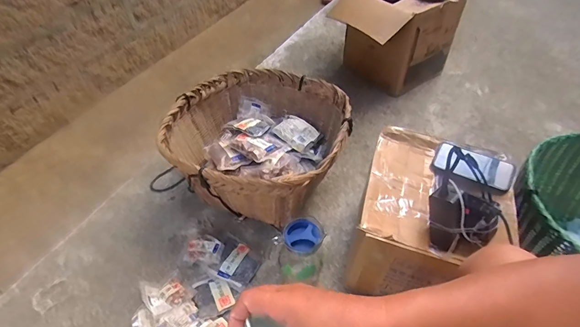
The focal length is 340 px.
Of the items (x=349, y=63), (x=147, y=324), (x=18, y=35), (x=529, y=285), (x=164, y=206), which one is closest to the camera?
(x=529, y=285)

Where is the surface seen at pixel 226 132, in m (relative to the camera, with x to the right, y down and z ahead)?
(-0.221, -0.109, 1.190)

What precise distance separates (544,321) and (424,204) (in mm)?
480

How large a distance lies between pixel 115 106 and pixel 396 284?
1.92 metres

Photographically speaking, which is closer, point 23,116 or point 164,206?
point 164,206

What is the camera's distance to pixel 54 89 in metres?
1.92

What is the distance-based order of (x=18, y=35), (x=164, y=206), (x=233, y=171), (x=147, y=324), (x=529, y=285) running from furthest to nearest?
(x=18, y=35)
(x=164, y=206)
(x=233, y=171)
(x=147, y=324)
(x=529, y=285)

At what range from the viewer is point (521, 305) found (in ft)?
1.01

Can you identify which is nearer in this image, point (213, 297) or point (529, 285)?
point (529, 285)

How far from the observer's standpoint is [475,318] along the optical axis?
0.31 meters

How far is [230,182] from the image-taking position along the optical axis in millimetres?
794

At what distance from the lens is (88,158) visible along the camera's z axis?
184.1 cm

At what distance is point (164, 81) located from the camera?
2.25 meters

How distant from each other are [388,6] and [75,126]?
1831 mm

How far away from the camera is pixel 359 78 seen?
1.56 m

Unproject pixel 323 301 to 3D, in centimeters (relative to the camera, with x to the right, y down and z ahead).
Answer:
(3.1, 12.9, 32.1)

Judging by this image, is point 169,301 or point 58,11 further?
point 58,11

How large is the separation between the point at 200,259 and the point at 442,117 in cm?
107.4

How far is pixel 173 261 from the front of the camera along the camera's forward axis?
971 millimetres

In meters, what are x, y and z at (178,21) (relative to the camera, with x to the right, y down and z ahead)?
(-0.829, -1.053, 2.546)

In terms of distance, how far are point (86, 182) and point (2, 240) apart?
41.7 centimetres

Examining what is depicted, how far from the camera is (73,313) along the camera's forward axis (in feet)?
2.88

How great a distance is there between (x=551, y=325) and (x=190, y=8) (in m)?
2.80
